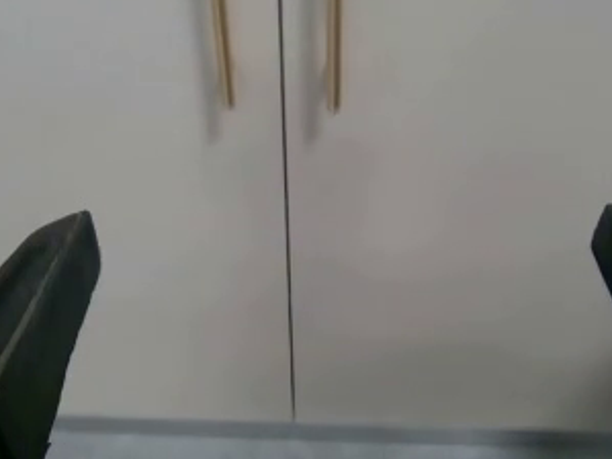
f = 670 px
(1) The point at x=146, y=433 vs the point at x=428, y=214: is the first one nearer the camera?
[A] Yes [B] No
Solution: [B] No
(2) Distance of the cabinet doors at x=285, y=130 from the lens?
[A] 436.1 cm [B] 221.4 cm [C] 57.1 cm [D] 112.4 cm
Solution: [C] 57.1 cm
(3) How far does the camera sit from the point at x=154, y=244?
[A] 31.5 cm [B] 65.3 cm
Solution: [B] 65.3 cm
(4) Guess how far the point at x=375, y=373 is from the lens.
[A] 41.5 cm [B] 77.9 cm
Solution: [B] 77.9 cm
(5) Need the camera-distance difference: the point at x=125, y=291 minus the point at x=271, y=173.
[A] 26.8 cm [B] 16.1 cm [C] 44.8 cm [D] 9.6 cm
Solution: [D] 9.6 cm
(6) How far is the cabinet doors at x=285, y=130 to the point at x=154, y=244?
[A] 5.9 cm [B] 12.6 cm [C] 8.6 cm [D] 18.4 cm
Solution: [D] 18.4 cm
